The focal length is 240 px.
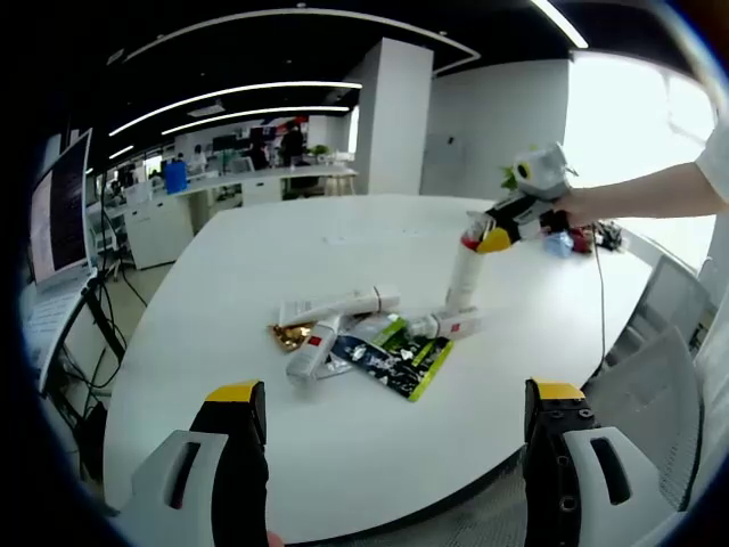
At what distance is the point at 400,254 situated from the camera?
571 millimetres

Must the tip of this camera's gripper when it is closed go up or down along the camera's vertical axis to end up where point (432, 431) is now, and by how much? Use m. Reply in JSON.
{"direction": "down", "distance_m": 0.104}

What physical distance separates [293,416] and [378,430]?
0.090 metres

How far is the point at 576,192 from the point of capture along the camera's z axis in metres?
0.255

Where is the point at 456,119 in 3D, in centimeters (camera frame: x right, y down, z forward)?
(90.7, -217.0, 262.0)

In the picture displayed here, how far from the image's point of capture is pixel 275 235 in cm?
63.5

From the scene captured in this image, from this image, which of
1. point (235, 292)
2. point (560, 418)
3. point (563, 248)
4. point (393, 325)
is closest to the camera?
point (560, 418)

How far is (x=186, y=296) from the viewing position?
1.149 ft

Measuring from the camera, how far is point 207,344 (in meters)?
0.268

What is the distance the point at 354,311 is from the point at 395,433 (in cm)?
18.9

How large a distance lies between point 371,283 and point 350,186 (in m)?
2.830

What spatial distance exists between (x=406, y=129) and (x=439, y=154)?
825 mm

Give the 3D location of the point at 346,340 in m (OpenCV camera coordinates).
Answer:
(-0.056, 0.079, 0.312)

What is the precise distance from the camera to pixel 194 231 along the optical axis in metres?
2.056

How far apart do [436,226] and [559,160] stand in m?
0.566

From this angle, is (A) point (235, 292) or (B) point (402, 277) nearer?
(A) point (235, 292)

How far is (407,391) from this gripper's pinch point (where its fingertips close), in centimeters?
14.9

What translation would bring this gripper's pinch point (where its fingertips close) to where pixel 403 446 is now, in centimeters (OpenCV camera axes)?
(1.7, 11.0, 7.0)

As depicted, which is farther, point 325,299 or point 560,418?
point 325,299

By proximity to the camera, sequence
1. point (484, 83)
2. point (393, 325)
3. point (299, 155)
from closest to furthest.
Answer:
point (393, 325)
point (484, 83)
point (299, 155)

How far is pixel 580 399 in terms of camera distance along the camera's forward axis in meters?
0.071

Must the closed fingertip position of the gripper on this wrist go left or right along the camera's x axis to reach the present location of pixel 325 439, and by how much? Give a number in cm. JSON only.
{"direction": "left", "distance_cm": 6.0}

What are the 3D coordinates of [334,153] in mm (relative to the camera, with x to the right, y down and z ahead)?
(-1189, -2784, 4657)

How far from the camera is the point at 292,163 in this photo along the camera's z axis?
119.80 inches

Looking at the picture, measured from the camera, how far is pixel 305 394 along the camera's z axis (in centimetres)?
23.6

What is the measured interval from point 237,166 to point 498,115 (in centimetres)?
348.2
